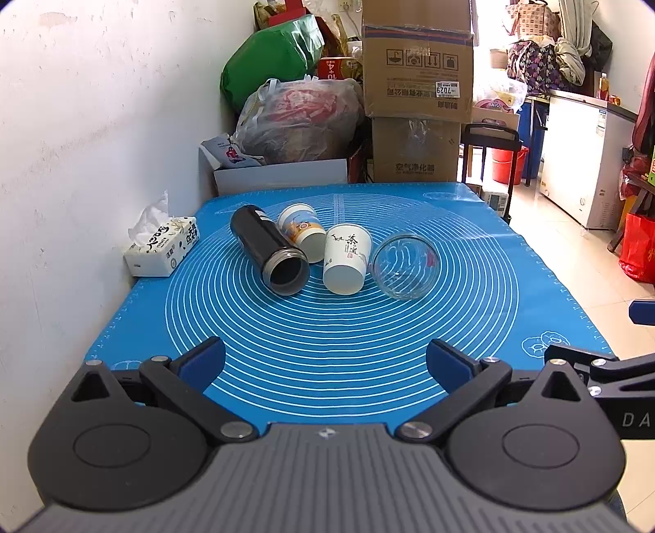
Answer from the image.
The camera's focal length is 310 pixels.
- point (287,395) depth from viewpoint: 269 millimeters
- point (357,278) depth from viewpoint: 371 millimeters
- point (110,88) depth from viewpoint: 350 millimeters
